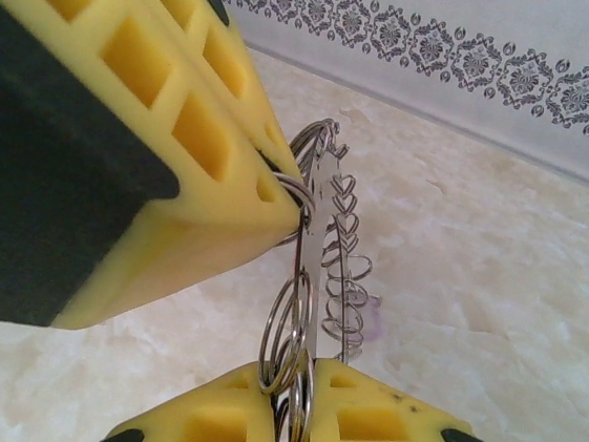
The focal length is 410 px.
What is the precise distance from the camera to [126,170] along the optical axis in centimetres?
3.8

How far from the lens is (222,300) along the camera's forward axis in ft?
1.11

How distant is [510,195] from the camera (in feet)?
1.48

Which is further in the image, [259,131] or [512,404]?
[512,404]

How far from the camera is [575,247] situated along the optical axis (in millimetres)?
404

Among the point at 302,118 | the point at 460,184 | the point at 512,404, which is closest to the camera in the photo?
the point at 512,404

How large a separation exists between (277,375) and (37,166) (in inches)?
2.40

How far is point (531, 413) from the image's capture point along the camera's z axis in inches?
11.38

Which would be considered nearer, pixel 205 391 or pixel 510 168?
pixel 205 391

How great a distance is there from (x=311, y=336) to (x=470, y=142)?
1.634ft

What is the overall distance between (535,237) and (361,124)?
0.789ft

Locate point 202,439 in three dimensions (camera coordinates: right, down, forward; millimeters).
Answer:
(-16, 37, 69)

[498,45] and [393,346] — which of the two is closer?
[393,346]

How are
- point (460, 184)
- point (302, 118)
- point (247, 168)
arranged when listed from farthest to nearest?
point (302, 118) → point (460, 184) → point (247, 168)

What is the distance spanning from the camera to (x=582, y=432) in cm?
28.2

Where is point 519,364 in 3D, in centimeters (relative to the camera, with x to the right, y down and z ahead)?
(17.3, 11.1, 31.4)

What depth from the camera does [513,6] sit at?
45.6cm

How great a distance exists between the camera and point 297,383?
0.258 feet

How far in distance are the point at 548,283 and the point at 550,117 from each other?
0.761ft

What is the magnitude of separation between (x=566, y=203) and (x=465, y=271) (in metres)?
0.17

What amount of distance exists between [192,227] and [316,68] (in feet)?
2.09

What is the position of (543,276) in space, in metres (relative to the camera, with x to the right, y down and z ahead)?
(0.228, 0.051, 0.375)

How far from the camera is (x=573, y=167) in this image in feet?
1.65
